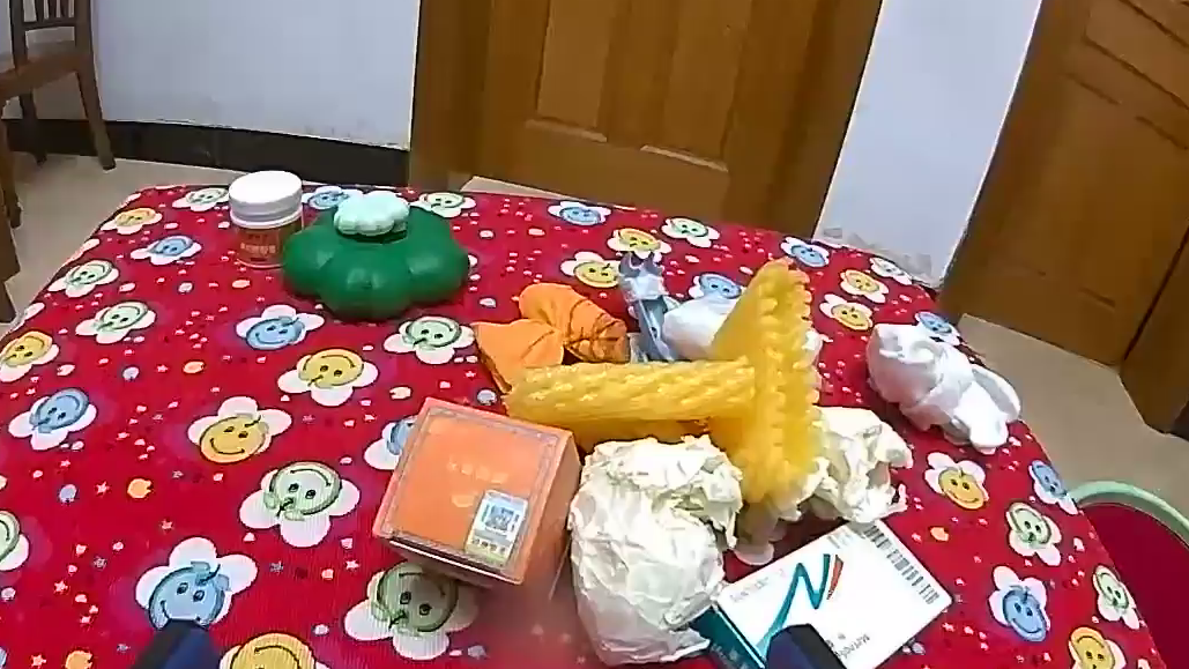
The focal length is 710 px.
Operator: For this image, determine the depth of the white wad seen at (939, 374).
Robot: Approx. 11.4 in
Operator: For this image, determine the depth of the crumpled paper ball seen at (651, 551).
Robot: Approx. 7.3 in
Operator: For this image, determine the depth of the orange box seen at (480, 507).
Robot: Approx. 7.3 in
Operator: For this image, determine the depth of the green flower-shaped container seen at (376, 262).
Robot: Approx. 13.1 in
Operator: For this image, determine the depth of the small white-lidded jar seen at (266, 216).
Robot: Approx. 13.7 in
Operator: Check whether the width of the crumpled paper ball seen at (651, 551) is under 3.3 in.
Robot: Yes
